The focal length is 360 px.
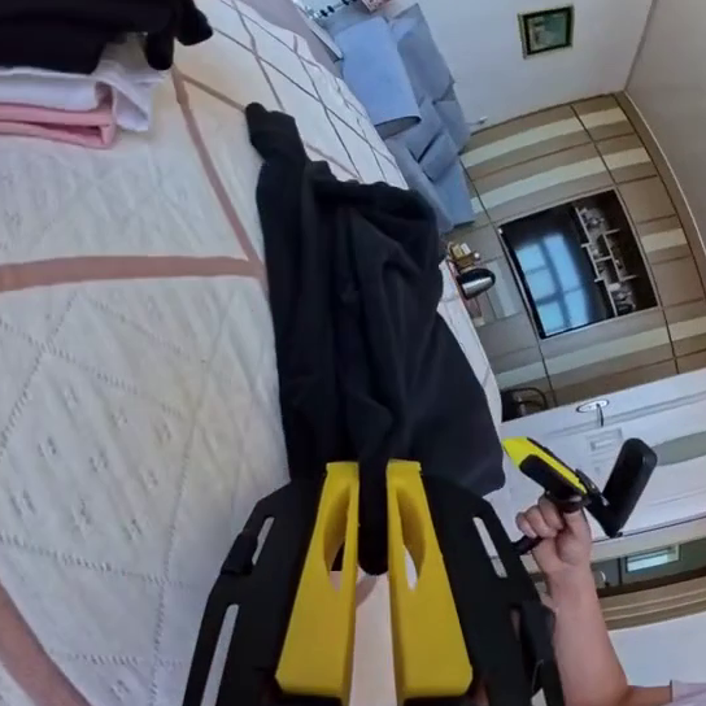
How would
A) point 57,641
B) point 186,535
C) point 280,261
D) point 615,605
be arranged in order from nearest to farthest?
point 57,641, point 186,535, point 280,261, point 615,605

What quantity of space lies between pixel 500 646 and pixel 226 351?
0.529 ft

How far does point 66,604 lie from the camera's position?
6.6cm

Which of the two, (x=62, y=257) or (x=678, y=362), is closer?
(x=62, y=257)

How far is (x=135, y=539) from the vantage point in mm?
95

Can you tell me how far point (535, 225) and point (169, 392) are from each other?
424.4cm

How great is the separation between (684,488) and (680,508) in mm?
133

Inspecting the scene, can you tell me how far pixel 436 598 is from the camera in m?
0.064

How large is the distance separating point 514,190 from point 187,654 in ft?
14.114

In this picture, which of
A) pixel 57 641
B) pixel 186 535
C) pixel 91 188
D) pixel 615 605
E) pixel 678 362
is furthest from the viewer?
pixel 678 362

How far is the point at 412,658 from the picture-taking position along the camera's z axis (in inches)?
1.99

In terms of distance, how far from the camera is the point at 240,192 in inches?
9.80

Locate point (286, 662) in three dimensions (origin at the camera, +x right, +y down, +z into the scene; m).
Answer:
(-0.013, 0.056, 0.050)

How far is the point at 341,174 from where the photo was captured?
488mm

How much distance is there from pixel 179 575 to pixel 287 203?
0.246 metres

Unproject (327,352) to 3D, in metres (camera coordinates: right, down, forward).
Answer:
(-0.014, -0.001, 0.206)

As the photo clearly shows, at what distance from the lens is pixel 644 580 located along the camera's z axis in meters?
2.410

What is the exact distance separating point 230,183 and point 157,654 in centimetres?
26.9

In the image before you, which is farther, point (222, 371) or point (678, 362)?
point (678, 362)

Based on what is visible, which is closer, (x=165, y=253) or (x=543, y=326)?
(x=165, y=253)

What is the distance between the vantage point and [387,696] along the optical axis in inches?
6.08

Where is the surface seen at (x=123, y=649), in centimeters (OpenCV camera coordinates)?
(-7.2, 8.2, 7.1)

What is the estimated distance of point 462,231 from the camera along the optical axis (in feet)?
12.414
